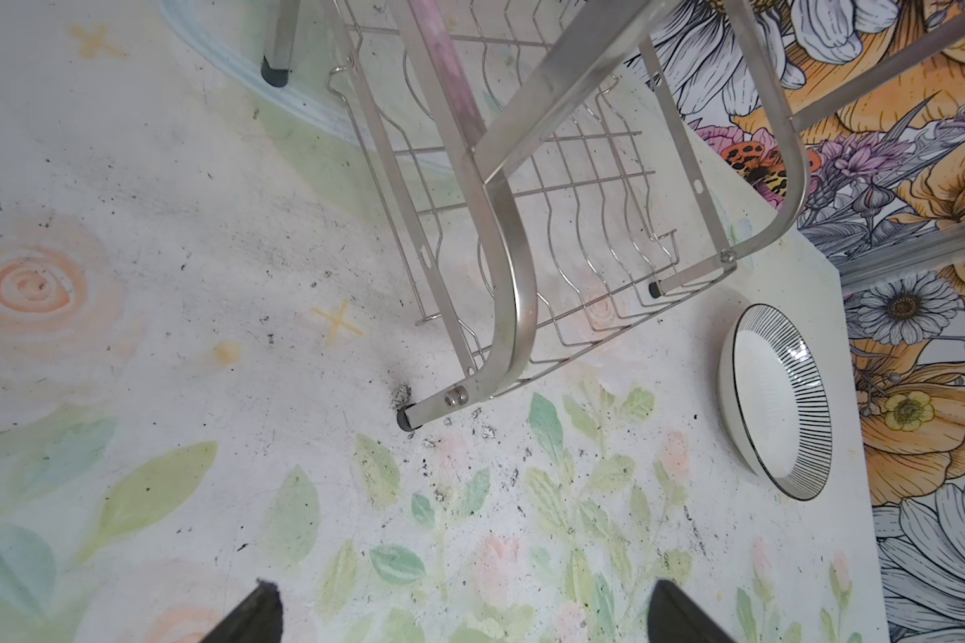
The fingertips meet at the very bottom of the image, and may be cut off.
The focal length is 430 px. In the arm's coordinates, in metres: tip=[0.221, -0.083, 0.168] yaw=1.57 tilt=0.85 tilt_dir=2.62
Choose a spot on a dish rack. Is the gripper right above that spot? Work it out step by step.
Dish rack: pixel (509, 263)
Where the gripper would land: (323, 533)
Gap right in the image: about 0.026 m
Gap up in the image: about 0.093 m
Image right, in the arm's axes = (cos(yaw), sin(yaw)) = (cos(1.57), sin(1.57)) = (0.001, 1.000)
Image up, in the arm's axes = (-sin(yaw), cos(yaw)) = (-1.000, 0.001)
Move = gap right * image right + gap up * image up = 0.026 * (0.001, 1.000) + 0.093 * (-1.000, 0.001) = (-0.093, 0.026) m
New position = tip + move = (0.221, -0.083) + (-0.093, 0.026) = (0.128, -0.057) m
Length of the move = sqrt((-0.093)^2 + 0.026^2) = 0.097 m
Lined up (within 0.02 m)? 0.097 >= 0.02, so no
